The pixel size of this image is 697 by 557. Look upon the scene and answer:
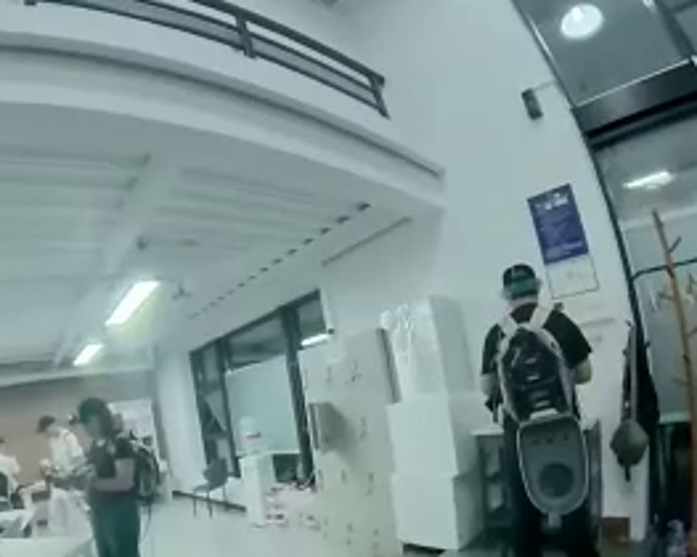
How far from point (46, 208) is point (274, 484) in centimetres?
358.8

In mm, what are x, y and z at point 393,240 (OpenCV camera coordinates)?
(367, -315, 3474)

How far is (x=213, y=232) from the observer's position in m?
3.282

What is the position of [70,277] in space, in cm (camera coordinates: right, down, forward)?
(-242.9, -15.8, 310.1)

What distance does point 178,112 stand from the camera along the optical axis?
170.8 centimetres

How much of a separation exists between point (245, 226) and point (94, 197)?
1.287 m

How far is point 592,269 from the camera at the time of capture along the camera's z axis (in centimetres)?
247.3

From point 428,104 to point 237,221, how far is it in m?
1.756

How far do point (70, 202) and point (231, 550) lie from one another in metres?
3.292

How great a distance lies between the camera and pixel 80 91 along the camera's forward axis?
4.572 ft

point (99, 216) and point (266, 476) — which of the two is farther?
point (266, 476)

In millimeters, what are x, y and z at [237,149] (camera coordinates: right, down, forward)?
(-515, -652, 1994)

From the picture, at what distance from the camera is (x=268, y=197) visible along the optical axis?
119.75 inches

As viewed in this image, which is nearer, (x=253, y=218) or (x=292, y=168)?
(x=292, y=168)

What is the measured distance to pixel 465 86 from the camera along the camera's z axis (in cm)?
314.8

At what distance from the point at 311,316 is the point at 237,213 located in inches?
67.72

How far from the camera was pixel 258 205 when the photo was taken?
3.105m

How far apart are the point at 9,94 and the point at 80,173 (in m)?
0.947

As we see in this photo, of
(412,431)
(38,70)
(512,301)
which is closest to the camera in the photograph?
(38,70)

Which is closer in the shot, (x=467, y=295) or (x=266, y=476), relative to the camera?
(x=467, y=295)

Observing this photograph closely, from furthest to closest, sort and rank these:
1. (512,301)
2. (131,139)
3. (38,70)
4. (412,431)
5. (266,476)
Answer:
(266,476)
(412,431)
(512,301)
(131,139)
(38,70)

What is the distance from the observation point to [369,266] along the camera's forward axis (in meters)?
3.620

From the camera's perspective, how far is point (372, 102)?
11.306 feet
